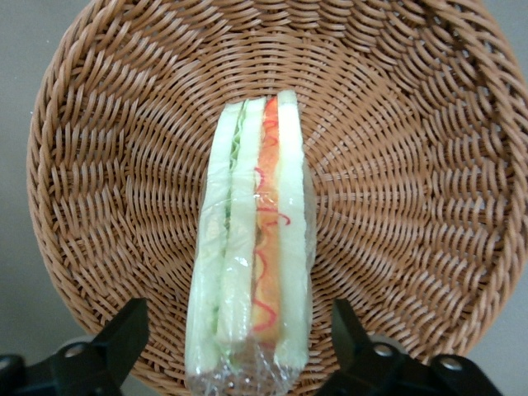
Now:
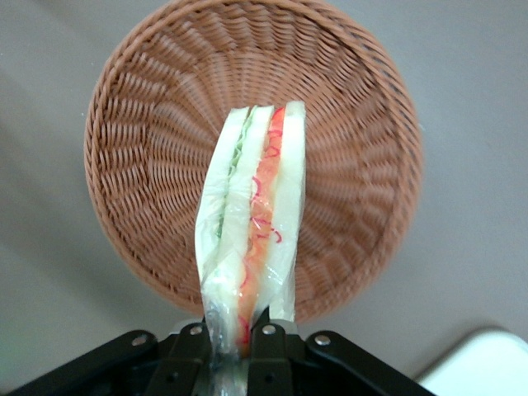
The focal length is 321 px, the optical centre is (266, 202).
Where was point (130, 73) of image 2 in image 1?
[104, 53]
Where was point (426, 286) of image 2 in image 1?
[501, 356]
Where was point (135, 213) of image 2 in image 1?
[104, 255]
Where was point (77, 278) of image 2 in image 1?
[16, 341]
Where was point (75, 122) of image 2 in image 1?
[21, 124]
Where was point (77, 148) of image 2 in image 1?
[23, 161]
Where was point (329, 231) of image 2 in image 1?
[379, 284]
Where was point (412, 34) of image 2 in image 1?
[503, 19]
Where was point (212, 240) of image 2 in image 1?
moved
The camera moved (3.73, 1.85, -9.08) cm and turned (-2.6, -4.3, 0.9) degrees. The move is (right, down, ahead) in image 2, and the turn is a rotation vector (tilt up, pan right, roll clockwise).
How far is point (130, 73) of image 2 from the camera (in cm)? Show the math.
Match in image 1: (104, 53)
Lens distortion: small
Without the rotation = (104, 53) rotated by (2.6, 4.3, -0.9) degrees = (128, 43)
Shift in y = 43 - 73 = -30 px
Pixels from centre = 43 - 202 = -159 px
Depth = (focal length · move down - pixels from centre · move ahead) / shift = (321 · 1.85 - (-159) · (-9.08)) / (-30) = (593.85 - 1443.72) / (-30) = -849.87 / (-30) = 28.3 cm
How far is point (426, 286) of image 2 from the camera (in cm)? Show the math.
Match in image 1: (501, 356)
Lens distortion: small
Without the rotation = (501, 356) rotated by (2.6, 4.3, -0.9) degrees = (537, 343)
Shift in x = 537 - 426 = 111 px
Pixels from centre = 537 - 266 = 271 px
Depth = (focal length · move right - pixels from centre · move ahead) / shift = (321 · 3.73 - 271 · (-9.08)) / 111 = (1197.33 - (-2460.68)) / 111 = 3658.01 / 111 = 33.0 cm
